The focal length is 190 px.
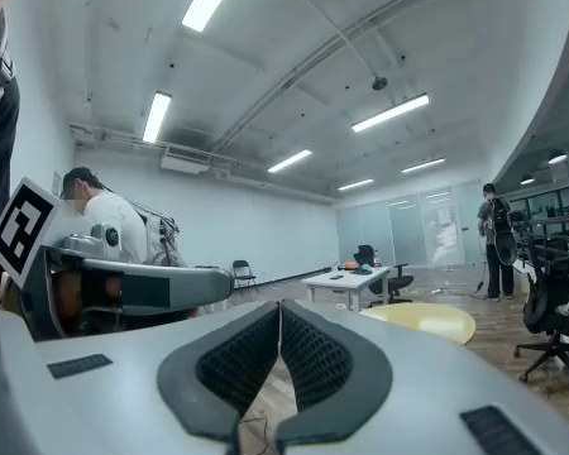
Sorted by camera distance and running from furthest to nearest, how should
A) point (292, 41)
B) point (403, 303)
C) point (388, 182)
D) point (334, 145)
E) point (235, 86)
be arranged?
point (388, 182) → point (334, 145) → point (235, 86) → point (292, 41) → point (403, 303)

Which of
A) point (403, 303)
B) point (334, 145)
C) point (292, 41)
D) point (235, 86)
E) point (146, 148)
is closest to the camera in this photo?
point (403, 303)

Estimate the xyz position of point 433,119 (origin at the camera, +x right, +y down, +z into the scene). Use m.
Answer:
(3.645, -2.533, 3.513)

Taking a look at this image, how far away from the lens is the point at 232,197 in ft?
16.34

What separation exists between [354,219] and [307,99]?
5143mm

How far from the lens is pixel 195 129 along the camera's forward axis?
323.5cm

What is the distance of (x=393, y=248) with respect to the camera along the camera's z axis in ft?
19.80

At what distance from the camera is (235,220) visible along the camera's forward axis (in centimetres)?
496.9

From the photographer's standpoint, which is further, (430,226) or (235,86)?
(430,226)

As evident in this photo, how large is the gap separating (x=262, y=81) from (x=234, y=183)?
306.5 cm

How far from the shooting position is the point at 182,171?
12.916 feet

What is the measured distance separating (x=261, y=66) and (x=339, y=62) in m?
1.20

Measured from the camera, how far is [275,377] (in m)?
1.48

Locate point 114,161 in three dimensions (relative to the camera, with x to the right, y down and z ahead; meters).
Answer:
(-3.594, -1.315, 3.056)

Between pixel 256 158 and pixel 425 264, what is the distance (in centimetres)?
616.7

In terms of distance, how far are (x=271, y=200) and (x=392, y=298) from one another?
167.99 inches

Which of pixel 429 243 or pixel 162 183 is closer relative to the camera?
pixel 162 183

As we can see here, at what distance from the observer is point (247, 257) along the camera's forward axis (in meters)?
5.06

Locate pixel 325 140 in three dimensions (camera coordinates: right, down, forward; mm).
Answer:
(1107, -2293, 4700)

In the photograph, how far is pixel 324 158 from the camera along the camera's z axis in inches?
228.40

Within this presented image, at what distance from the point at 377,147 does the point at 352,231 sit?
3331 mm

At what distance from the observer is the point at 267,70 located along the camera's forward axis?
216.1 cm

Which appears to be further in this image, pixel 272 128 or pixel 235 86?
pixel 272 128
